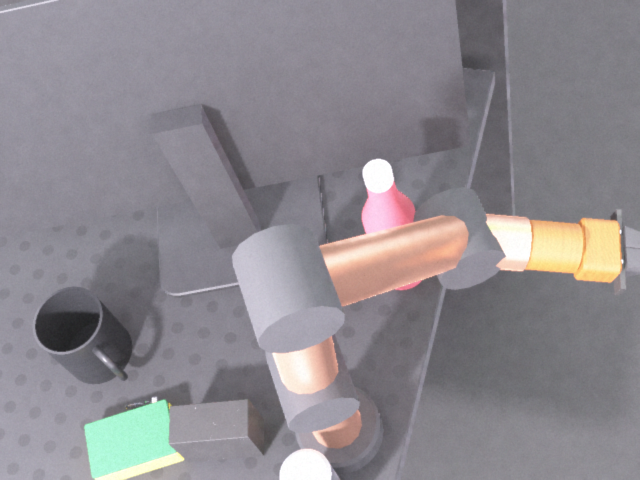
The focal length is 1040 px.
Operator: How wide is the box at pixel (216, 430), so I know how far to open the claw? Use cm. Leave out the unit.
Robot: 11.0
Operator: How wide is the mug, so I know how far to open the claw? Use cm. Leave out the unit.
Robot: 8.2
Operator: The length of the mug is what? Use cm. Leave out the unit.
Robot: 13.7
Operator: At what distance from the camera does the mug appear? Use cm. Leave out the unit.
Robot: 131.3
